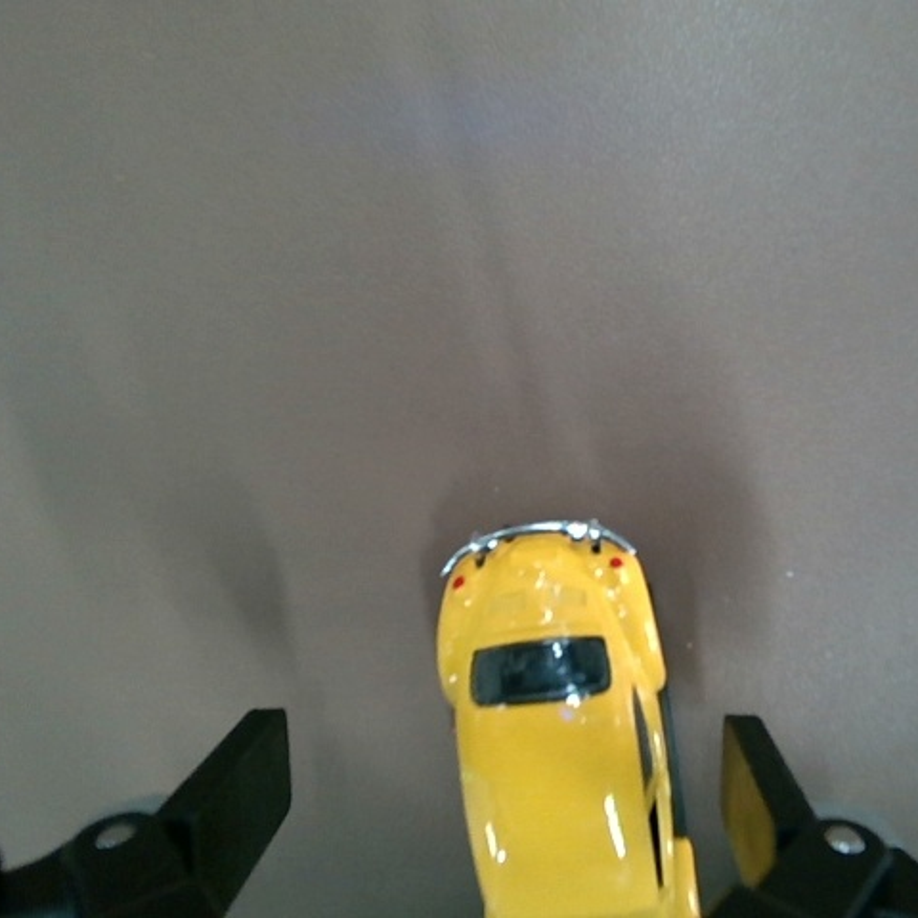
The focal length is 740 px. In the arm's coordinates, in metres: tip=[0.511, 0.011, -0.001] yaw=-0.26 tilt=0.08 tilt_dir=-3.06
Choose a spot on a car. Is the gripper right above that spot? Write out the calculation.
Car: at (557, 746)
Where the gripper would land: (512, 731)
Offset right in the picture ≈ 0.011 m
Offset up in the picture ≈ 0.011 m, ignoring height (the point only appears below the landing spot because of the viewpoint)
Picture right, in the arm's axes = (cos(yaw), sin(yaw)) = (cos(-0.26), sin(-0.26)) = (0.966, -0.257)
Picture up, in the arm's axes = (-sin(yaw), cos(yaw)) = (0.257, 0.966)
Move = offset right × picture right + offset up × picture up = 0.011 × (0.966, -0.257) + 0.011 × (0.257, 0.966) = (0.013, 0.008) m
Goal = tip + move = (0.511, 0.011) + (0.013, 0.008) = (0.524, 0.019) m
Length of the move = √(0.013² + 0.008²) = 0.015 m
Lined up (within 0.02 m)? 0.015 < 0.02, so yes
